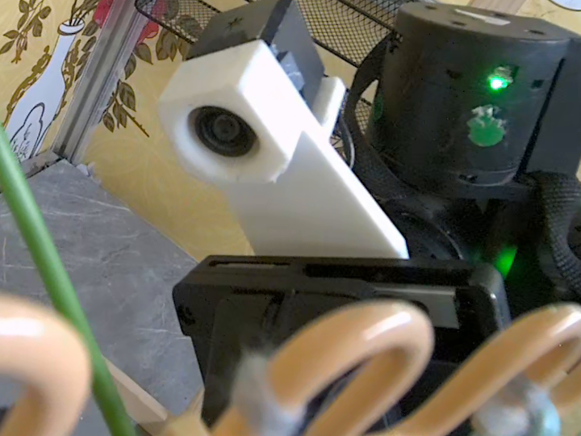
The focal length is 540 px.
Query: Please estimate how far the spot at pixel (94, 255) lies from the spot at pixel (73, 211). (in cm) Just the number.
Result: 7.4
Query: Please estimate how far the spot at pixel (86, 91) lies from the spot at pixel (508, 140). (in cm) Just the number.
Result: 67.1
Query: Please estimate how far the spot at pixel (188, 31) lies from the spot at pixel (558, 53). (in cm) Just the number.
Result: 60.6
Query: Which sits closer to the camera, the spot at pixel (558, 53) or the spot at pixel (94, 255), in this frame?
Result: spot at pixel (558, 53)
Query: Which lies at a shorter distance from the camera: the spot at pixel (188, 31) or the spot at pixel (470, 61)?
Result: spot at pixel (470, 61)
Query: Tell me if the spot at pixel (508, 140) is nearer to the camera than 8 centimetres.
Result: no
